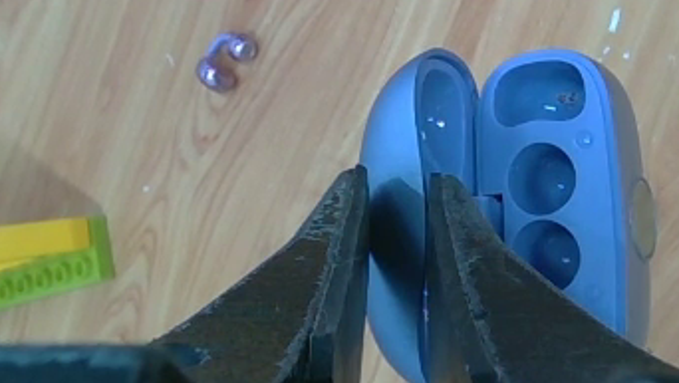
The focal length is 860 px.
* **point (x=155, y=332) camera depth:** 43.0cm
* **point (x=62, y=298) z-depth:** 46.9cm
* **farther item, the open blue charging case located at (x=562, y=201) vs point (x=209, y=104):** Point (x=209, y=104)
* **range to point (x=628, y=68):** 29.1cm
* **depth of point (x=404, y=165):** 15.2cm
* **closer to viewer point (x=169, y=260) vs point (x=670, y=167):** Point (x=670, y=167)
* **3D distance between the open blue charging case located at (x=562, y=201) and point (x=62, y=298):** 36.8cm
